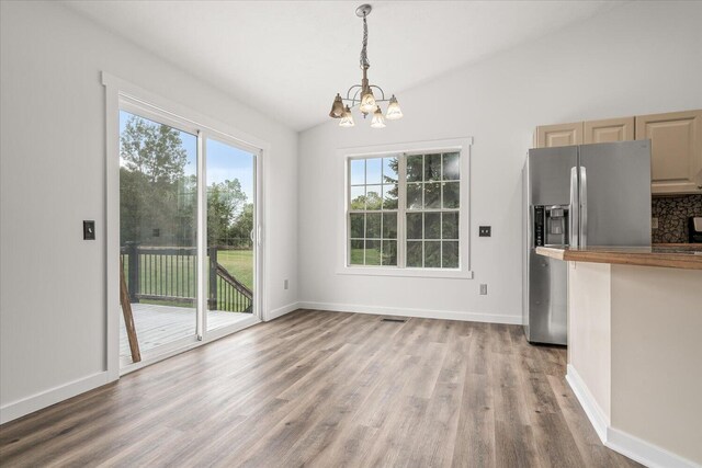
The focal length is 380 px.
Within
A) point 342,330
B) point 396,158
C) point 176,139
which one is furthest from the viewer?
point 396,158

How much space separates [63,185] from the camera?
2.39 m

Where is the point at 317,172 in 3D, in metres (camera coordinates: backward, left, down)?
(-5.25, 0.47, -0.86)

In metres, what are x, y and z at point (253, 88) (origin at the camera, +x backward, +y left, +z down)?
(-3.92, 1.01, -1.51)

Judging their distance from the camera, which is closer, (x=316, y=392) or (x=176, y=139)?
(x=316, y=392)

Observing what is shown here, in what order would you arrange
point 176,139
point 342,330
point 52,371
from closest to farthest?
point 52,371
point 176,139
point 342,330

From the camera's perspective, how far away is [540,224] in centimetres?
358

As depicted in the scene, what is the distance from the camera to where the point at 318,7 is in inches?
117

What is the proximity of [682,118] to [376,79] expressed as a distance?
2.99m

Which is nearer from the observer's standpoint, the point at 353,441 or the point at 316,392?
the point at 353,441

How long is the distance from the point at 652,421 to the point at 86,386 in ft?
10.6

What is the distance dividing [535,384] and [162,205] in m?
3.24

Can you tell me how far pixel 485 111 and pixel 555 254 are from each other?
10.1 feet

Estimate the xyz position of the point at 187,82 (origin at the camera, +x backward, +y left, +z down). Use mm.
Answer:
(-3391, 1473, -1360)

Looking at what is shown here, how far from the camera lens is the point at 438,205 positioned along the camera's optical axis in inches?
190

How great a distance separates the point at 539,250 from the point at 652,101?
293cm

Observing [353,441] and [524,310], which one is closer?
[353,441]

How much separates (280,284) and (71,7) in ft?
11.0

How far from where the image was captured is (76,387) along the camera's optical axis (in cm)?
245

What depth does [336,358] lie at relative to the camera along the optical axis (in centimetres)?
318

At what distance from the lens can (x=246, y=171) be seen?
434 centimetres

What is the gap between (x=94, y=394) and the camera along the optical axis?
8.11 feet

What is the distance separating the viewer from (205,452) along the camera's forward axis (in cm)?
179
